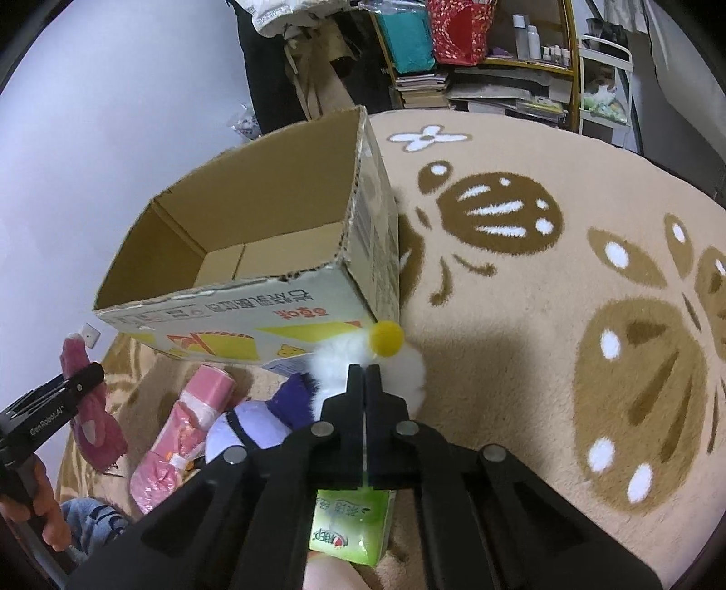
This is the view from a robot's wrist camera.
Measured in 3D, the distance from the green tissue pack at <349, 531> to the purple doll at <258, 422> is 8 centimetres.
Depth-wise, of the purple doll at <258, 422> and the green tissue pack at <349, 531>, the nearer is the green tissue pack.
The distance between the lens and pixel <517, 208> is 22 centimetres.
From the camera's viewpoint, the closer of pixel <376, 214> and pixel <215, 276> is pixel <376, 214>.
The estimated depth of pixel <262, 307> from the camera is 12 centimetres.
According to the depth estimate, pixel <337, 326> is 13 centimetres from the camera.
